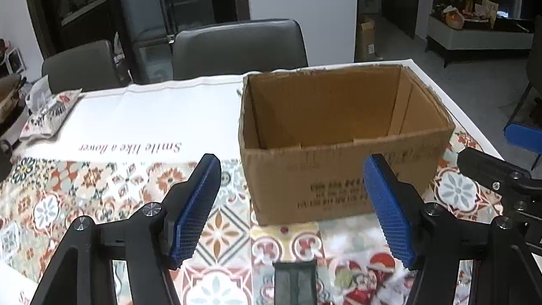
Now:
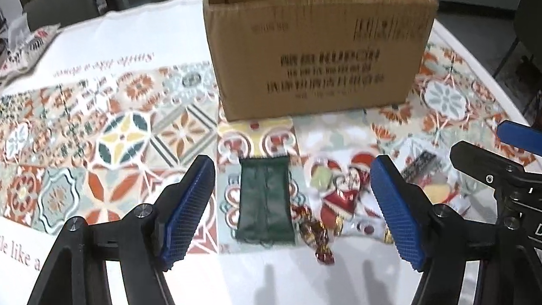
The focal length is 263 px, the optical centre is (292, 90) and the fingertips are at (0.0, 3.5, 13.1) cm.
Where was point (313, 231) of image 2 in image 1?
out of view
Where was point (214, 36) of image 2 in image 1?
[251, 172]
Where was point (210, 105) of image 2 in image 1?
[242, 207]
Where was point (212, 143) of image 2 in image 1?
[246, 245]
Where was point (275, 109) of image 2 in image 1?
[303, 217]
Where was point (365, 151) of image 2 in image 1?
[381, 251]
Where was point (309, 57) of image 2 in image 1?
[336, 184]
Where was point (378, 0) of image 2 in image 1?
[399, 136]
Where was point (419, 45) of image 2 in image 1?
[436, 158]
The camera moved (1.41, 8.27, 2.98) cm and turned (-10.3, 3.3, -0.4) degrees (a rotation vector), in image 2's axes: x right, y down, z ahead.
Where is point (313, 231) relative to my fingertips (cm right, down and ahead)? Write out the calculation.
Same point in image 1: out of view, so can't triangulate
Estimated depth ≈ 21.2 cm
Right of the camera ≈ 1.9 cm
Down from the camera ≈ 12.7 cm
From the fingertips = (right, down, depth) - fingertips = (1.9, 12.7, 21.2) - (0.0, 3.5, 13.1) = (1.9, 9.2, 8.1) cm
Between the fingers? no
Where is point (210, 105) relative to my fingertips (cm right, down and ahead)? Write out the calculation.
Same point in image 1: (242, 207)
Lens distortion: too large to triangulate
Estimated depth ≈ 33.0 cm
Right of the camera ≈ -10.6 cm
Down from the camera ≈ 1.9 cm
From the fingertips = (right, down, depth) - fingertips = (-10.6, 1.9, 33.0) - (0.0, 3.5, 13.1) = (-10.6, -1.6, 19.9) cm
Between the fingers? no
